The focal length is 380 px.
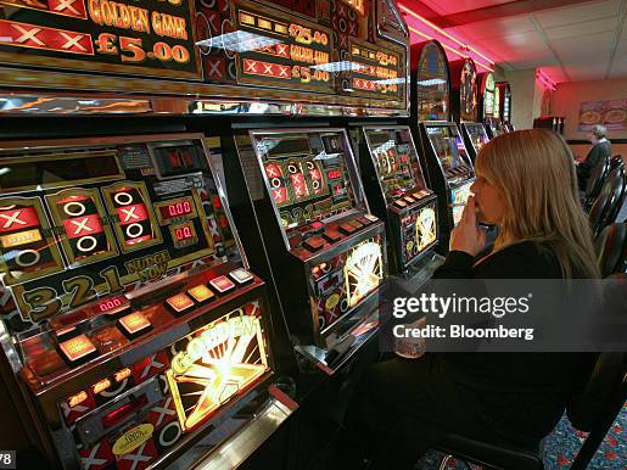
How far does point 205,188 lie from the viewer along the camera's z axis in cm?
132

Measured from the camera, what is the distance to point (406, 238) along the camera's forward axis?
2360 mm

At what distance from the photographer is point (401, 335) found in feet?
6.39

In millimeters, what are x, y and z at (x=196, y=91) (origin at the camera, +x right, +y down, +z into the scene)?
(-400, -488, 1290)

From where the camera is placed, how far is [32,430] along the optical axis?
3.37ft

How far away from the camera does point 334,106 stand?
198 cm

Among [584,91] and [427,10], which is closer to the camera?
[427,10]

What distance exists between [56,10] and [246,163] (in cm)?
74

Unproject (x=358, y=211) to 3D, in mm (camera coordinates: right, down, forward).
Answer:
(239, -126, 2017)

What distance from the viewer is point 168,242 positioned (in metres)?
1.20

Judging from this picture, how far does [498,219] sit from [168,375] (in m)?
1.24

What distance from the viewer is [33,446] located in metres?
1.04

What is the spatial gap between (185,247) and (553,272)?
116 centimetres

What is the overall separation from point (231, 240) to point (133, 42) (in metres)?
0.67

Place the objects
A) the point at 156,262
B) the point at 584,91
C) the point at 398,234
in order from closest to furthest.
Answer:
the point at 156,262, the point at 398,234, the point at 584,91

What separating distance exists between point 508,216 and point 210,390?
1.14 m

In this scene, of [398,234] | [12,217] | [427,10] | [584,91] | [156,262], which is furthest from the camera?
[584,91]

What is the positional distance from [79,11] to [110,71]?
0.49 ft

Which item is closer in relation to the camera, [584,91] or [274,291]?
[274,291]

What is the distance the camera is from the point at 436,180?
312cm

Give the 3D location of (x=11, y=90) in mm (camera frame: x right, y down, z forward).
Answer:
(-694, -331, 866)

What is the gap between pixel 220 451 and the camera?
1.08 metres

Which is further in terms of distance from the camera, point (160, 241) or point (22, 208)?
point (160, 241)
